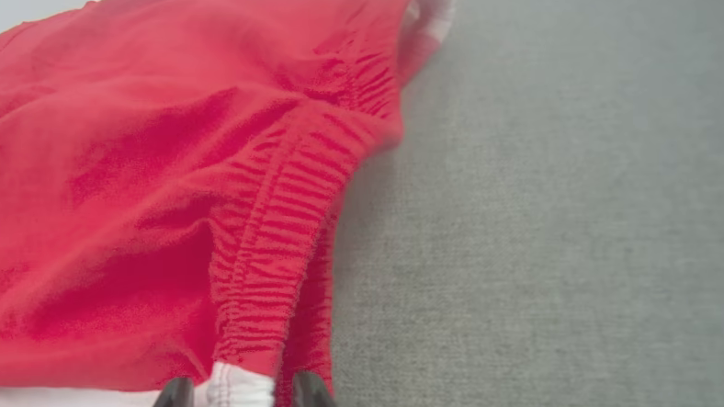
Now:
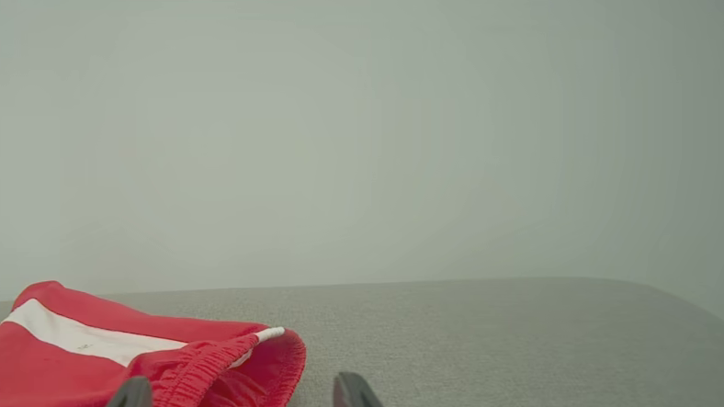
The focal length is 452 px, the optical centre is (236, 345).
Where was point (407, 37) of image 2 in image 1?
out of view
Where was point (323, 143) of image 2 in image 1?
out of view
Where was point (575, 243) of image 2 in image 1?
out of view
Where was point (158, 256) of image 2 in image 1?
out of view
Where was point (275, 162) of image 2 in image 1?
out of view
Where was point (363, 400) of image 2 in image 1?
on the gripper
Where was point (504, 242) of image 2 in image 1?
out of view
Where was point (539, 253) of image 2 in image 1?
out of view
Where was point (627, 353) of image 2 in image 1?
out of view
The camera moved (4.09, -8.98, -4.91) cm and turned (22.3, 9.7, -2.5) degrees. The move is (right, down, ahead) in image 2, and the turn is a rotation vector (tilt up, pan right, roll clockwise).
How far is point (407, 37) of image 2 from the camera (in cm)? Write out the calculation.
Same point in image 1: out of view, so can't triangulate
Depth ~ 53.4 cm
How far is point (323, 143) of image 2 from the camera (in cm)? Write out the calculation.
Same point in image 1: out of view, so can't triangulate
Depth ~ 59.6 cm
